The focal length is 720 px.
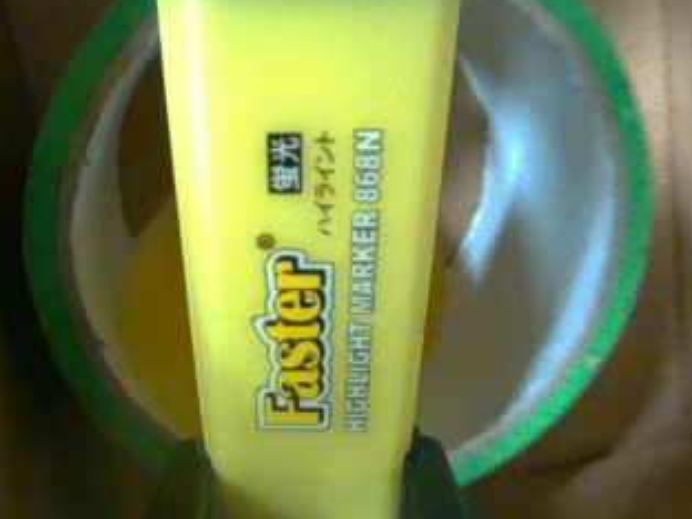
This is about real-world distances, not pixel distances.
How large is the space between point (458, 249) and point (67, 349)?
0.083 m

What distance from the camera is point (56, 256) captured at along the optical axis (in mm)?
105

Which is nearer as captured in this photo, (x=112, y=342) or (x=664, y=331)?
(x=112, y=342)

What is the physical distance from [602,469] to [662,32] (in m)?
0.106

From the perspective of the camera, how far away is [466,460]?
12.3 centimetres

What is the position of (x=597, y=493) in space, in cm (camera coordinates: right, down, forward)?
(6.0, 5.6, 18.0)

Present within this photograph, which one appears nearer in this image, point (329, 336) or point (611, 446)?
point (329, 336)

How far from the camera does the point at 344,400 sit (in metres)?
0.075

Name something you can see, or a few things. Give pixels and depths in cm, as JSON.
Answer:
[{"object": "green-edged tape roll", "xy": [597, 191], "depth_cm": 12.1}, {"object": "yellow highlighter", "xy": [307, 233], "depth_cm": 6.5}]

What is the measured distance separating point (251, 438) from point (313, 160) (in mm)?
32

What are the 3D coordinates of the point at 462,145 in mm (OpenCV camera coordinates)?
(24, -24, 149)

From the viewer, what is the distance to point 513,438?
12.4cm

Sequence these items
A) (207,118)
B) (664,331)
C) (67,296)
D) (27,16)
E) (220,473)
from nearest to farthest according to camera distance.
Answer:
(207,118) → (220,473) → (67,296) → (27,16) → (664,331)

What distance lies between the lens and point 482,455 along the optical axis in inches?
4.86

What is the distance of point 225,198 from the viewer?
0.063 meters

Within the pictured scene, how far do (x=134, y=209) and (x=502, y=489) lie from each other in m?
0.113

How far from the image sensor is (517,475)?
0.603 ft

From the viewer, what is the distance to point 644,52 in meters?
0.156
